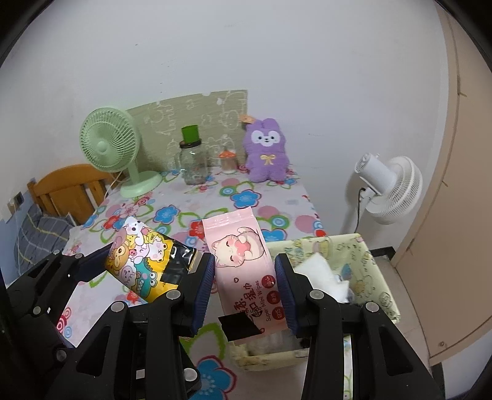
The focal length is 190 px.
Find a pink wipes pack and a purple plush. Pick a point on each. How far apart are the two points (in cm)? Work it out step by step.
Pink wipes pack: at (245, 271), depth ~ 11.5 cm
Purple plush: at (263, 142), depth ~ 55.8 cm
Gap in the image plane ~ 25.7 cm
Depth gap = 55.8 - 11.5 = 44.3 cm
Distance = sqrt(gap in the image plane**2 + depth gap**2) = sqrt(25.7**2 + 44.3**2) = 51.2 cm
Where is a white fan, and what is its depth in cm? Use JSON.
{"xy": [393, 192], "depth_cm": 51.4}
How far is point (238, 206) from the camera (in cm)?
49.5
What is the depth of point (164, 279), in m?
0.112
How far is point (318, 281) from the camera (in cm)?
22.0
